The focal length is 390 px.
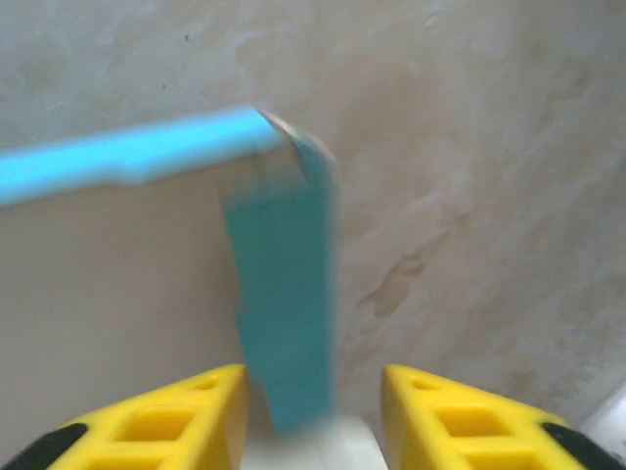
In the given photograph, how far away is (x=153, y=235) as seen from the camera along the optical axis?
0.460 ft

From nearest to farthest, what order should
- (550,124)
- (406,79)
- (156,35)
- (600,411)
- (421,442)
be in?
1. (421,442)
2. (156,35)
3. (406,79)
4. (550,124)
5. (600,411)

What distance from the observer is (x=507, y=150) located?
0.659 feet

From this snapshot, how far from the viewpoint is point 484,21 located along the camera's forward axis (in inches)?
6.31

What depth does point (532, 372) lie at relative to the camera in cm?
34.2

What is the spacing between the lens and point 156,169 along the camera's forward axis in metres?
0.131

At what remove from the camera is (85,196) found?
125 millimetres

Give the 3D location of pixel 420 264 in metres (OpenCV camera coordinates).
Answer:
(0.059, 0.014, 0.212)

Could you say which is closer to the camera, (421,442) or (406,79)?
(421,442)

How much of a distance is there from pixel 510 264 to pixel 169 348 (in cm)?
21.0

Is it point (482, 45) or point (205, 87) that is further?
point (482, 45)

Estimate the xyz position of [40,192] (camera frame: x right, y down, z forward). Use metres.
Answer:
(-0.085, -0.015, 0.119)

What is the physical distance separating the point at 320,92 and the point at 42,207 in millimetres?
102

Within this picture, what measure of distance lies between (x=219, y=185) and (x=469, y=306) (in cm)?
18.7

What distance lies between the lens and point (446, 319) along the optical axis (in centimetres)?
24.6

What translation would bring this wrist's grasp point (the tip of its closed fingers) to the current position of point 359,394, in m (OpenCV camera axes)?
(0.029, 0.062, 0.149)

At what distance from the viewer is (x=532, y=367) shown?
337mm

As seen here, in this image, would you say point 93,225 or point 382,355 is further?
point 382,355

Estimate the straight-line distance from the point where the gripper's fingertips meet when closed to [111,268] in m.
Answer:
0.090

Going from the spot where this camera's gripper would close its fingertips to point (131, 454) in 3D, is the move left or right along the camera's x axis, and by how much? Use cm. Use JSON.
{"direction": "left", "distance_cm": 2.8}

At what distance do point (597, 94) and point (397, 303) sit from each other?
0.161m

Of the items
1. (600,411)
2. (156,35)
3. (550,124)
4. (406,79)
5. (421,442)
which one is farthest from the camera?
(600,411)

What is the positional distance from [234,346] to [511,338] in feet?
0.734

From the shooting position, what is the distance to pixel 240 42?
124 mm

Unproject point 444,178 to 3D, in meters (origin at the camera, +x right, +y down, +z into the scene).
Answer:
(0.065, -0.030, 0.191)

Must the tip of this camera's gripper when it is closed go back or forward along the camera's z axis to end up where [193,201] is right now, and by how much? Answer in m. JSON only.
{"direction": "forward", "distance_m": 0.048}

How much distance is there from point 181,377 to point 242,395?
4.07 inches
